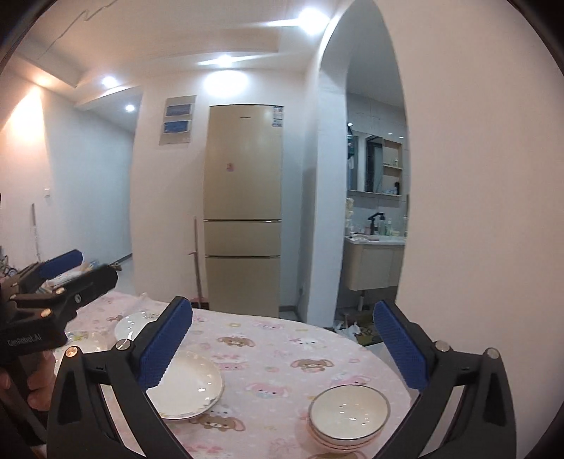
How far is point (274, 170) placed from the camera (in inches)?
54.50

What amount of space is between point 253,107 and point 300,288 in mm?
1528

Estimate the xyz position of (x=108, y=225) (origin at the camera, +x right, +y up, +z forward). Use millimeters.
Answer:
(-2789, 163, 2681)

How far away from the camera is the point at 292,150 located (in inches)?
73.46

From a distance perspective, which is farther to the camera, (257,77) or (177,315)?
(257,77)

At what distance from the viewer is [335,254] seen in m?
1.60

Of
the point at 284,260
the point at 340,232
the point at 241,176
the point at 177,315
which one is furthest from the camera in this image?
the point at 284,260

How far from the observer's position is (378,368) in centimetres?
40.2

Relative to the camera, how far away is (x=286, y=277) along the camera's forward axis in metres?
2.06

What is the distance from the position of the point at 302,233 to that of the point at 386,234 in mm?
886

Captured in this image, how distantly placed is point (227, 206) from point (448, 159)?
49.36 inches

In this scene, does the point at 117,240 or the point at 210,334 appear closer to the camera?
the point at 210,334

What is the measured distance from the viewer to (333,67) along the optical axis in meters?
1.28

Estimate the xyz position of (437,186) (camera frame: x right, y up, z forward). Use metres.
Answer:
(0.391, 0.123, 0.429)

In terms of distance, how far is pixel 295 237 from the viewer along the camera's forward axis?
2009 mm

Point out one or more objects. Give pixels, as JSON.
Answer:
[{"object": "bowls", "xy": [349, 422]}]

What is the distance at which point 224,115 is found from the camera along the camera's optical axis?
4.201 feet

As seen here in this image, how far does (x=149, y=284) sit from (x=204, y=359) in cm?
189.9
